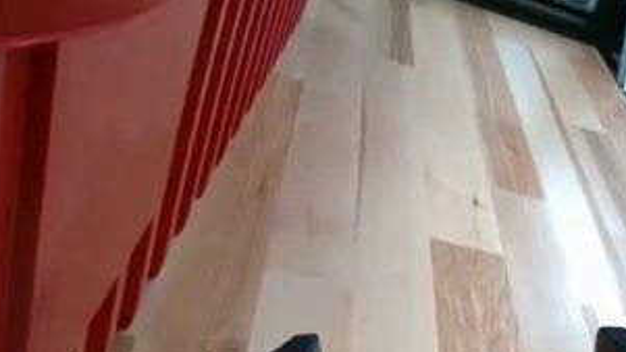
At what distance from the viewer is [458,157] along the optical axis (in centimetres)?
46.8

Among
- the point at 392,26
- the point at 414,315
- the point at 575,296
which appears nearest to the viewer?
the point at 414,315

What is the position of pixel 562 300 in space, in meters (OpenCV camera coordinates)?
(0.142, 0.070, 0.364)

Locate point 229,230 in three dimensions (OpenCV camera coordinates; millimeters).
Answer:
(-40, 28, 344)

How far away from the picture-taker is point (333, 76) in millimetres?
520

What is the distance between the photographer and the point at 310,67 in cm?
52.3

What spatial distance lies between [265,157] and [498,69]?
31.1cm

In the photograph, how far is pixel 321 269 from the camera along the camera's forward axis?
0.337 metres

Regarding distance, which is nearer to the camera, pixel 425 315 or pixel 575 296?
pixel 425 315

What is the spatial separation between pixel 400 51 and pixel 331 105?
14.1cm

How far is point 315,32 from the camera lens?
57.7 centimetres

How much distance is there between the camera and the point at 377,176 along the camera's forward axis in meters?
0.422

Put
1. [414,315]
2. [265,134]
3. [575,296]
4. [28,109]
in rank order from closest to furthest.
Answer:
[28,109]
[414,315]
[575,296]
[265,134]

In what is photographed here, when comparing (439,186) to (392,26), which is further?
(392,26)

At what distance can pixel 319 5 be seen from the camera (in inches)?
24.80

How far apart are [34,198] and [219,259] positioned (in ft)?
0.668

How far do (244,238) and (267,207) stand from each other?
0.031 meters

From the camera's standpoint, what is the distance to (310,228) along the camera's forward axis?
362 millimetres

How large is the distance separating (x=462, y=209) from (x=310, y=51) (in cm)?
19.7

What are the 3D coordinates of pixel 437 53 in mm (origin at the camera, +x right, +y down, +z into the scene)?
(115, -111, 618)

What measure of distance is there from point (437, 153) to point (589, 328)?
166mm

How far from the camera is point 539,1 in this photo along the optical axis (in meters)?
0.792

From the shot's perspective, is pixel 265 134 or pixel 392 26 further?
pixel 392 26
